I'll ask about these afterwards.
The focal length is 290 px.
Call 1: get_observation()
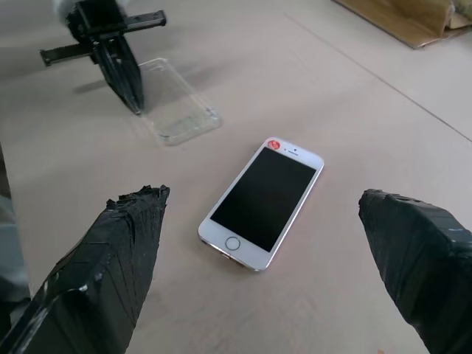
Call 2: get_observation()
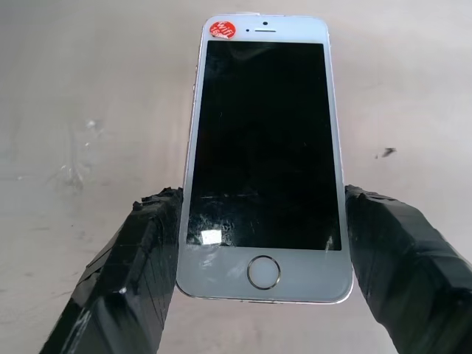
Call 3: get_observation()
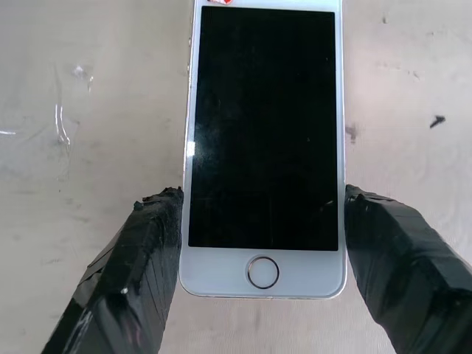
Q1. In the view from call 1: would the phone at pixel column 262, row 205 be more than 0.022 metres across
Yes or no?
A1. Yes

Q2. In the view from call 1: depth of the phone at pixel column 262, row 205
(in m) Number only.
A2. 0.222

